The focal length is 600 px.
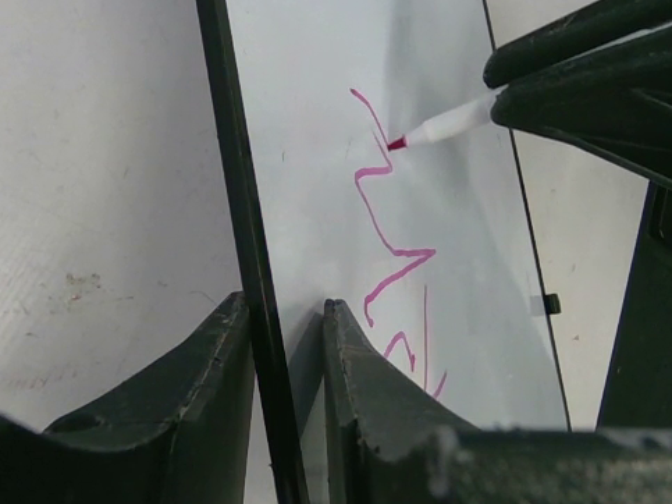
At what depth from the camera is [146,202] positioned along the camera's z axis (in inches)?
11.84

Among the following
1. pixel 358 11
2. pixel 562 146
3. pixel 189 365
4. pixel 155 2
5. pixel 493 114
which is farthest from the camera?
pixel 562 146

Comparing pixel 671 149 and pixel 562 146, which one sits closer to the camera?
pixel 671 149

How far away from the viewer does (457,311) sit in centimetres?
23.8

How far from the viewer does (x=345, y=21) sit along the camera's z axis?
19.7cm

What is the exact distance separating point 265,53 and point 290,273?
5.7cm

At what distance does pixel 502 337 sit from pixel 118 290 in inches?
7.29

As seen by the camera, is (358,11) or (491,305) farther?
(491,305)

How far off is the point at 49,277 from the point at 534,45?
0.742ft

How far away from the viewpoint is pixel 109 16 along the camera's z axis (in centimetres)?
30.4

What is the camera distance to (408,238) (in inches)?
8.23

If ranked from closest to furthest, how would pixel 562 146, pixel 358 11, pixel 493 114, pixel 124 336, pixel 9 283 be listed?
pixel 493 114
pixel 358 11
pixel 9 283
pixel 124 336
pixel 562 146

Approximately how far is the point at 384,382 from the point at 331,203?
0.083 meters

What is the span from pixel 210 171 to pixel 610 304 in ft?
1.035

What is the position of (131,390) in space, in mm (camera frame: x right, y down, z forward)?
(-30, 20, 87)

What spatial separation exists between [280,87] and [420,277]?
0.088 m

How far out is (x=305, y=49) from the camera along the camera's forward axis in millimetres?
172

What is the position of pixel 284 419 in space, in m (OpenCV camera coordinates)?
(-0.011, 0.037, 0.133)

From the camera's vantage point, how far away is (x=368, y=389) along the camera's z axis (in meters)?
0.089

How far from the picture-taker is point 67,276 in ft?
0.911

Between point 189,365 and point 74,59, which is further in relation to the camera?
point 74,59

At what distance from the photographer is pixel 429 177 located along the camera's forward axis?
0.775ft

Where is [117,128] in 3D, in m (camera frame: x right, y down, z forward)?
(-0.111, -0.062, 0.298)
